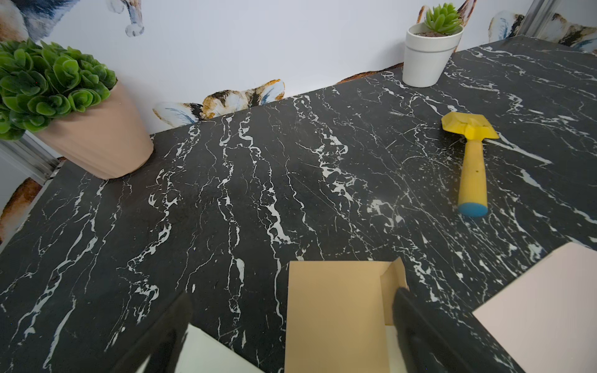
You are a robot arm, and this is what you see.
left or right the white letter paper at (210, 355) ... Left
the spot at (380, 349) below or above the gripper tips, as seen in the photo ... Below
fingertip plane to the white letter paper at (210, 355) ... 3.9 centimetres
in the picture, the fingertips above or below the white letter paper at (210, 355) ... Above
